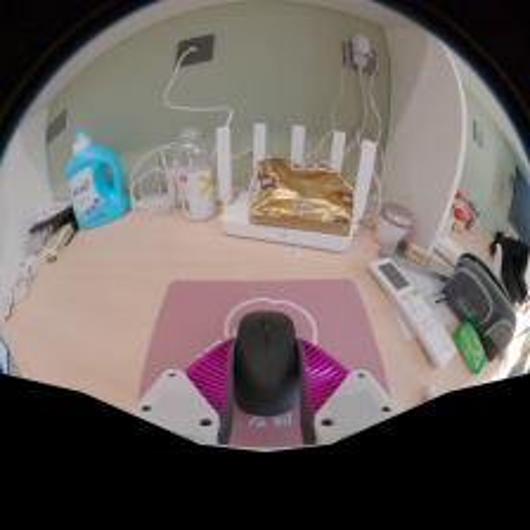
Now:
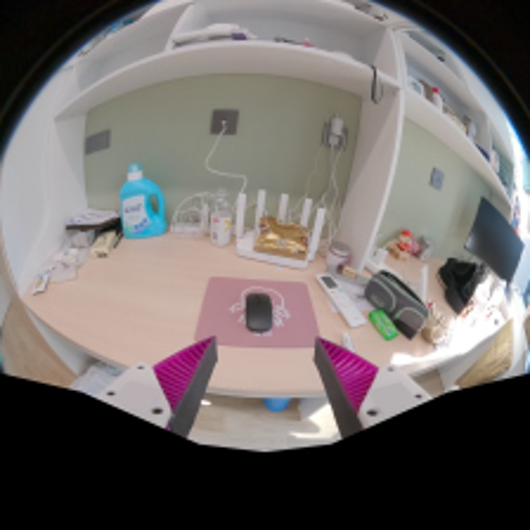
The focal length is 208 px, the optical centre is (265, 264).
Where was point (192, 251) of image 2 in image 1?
[154, 236]
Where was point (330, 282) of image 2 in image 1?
[394, 276]
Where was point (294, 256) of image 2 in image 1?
[328, 229]
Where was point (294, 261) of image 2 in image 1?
[329, 237]
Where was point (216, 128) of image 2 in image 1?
[184, 60]
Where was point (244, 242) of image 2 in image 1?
[235, 209]
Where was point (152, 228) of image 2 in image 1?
[108, 209]
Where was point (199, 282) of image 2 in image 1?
[152, 295]
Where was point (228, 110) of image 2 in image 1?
[199, 37]
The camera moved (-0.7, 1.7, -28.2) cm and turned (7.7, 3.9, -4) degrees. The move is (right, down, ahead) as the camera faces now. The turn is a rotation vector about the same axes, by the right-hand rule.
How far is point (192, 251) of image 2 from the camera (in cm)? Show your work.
Match in image 1: (154, 236)
Lens distortion: too large to triangulate
Estimated depth ≈ 63.3 cm
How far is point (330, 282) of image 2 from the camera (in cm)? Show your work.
Match in image 1: (394, 276)
Lens distortion: too large to triangulate
Estimated depth ≈ 54.9 cm
